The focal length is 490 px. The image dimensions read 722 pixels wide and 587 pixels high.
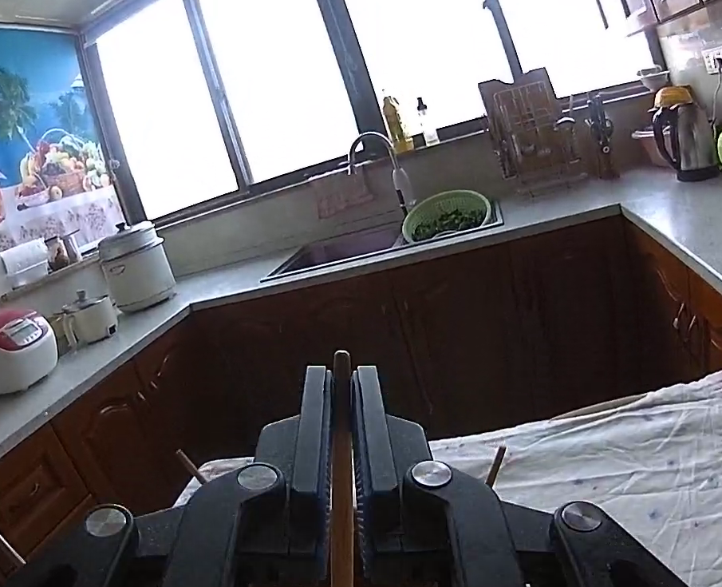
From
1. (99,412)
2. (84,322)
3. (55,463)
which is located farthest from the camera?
(84,322)

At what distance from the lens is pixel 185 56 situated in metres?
2.096

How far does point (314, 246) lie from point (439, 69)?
0.908 meters

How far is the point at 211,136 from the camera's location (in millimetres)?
2212

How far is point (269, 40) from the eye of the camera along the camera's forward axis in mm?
2007

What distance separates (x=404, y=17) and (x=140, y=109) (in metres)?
1.410

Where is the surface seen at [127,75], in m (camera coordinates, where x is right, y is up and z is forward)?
(-1.225, 1.129, 2.188)

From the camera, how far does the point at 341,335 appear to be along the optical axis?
1541mm

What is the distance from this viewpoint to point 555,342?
1382mm

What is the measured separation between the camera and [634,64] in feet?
5.420

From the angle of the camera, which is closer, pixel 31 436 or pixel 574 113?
pixel 31 436

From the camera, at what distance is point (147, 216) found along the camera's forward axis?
2.421 meters

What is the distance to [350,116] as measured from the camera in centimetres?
205.2

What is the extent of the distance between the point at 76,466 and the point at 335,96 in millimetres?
1752

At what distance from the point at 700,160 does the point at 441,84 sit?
3.688ft

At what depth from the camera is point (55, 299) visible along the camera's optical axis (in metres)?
1.654

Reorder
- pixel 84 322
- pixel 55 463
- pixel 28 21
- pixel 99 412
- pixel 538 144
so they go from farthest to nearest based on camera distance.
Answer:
pixel 28 21 > pixel 538 144 > pixel 84 322 > pixel 99 412 > pixel 55 463

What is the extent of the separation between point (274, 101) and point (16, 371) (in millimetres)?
1595

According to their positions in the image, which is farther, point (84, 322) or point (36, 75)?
point (36, 75)

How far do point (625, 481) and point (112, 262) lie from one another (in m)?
1.756

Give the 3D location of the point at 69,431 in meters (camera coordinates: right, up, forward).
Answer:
(-0.731, -0.367, 1.056)

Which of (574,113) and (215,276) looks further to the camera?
(215,276)

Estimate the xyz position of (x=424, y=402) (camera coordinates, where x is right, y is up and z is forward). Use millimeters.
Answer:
(208, -353, 1565)
